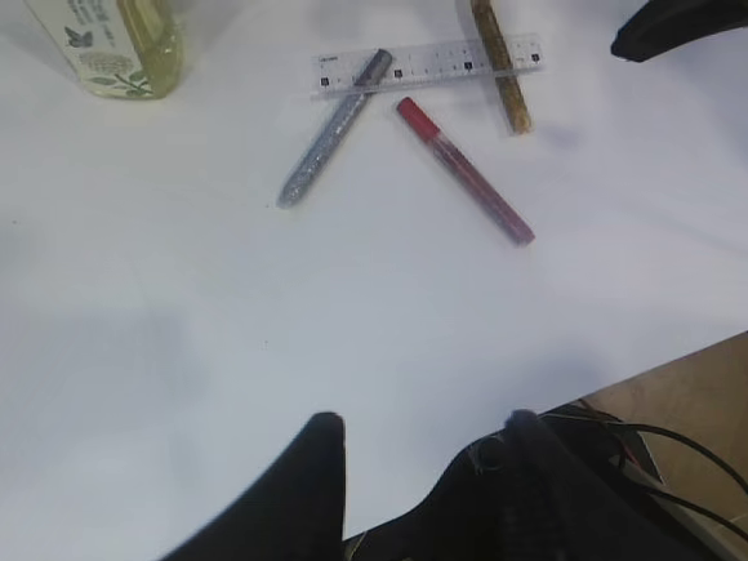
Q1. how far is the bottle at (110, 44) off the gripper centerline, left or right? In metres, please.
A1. 0.169 left

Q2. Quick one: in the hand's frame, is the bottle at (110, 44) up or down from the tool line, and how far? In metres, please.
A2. 0.071 up

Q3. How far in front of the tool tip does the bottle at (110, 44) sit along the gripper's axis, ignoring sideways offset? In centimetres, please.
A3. 27.0

